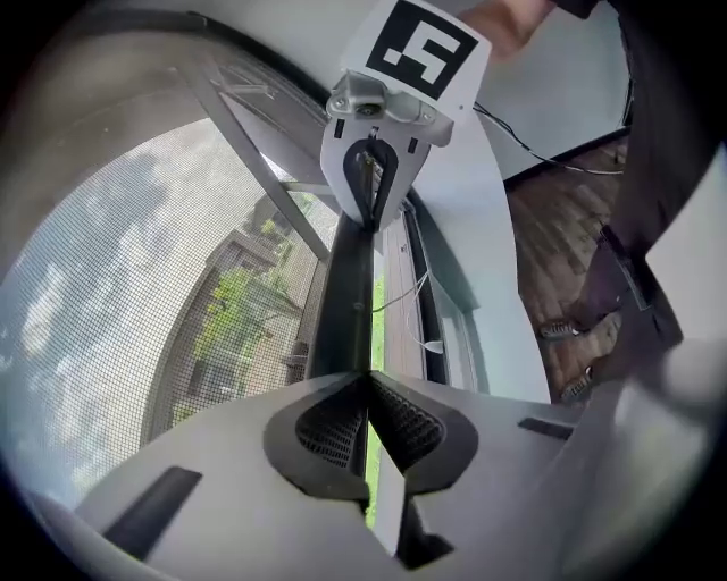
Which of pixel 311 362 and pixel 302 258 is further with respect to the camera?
pixel 302 258

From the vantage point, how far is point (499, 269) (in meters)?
0.69

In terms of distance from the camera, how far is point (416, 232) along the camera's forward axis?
417mm

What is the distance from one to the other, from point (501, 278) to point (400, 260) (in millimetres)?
710

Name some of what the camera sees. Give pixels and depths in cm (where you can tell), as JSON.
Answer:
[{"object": "dark screen bar", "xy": [343, 299], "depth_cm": 12.0}, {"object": "insect screen mesh", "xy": [126, 319]}]

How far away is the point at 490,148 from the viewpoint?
0.32m

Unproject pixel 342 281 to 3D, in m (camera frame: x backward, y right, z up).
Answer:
(-0.124, -0.015, 0.005)

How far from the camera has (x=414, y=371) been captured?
0.25 meters

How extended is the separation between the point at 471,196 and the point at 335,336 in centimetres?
58.1

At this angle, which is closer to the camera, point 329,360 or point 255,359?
point 329,360

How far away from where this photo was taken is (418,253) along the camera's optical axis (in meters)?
0.37

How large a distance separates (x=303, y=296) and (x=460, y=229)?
0.58 metres

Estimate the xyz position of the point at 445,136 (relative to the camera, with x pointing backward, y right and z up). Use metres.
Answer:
(-0.107, 0.069, 0.127)

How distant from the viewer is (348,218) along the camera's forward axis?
15.3 centimetres

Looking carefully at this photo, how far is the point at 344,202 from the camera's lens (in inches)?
6.08

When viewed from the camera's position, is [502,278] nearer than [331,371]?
No

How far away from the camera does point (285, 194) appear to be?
436mm

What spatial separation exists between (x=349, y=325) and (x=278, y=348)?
0.37m
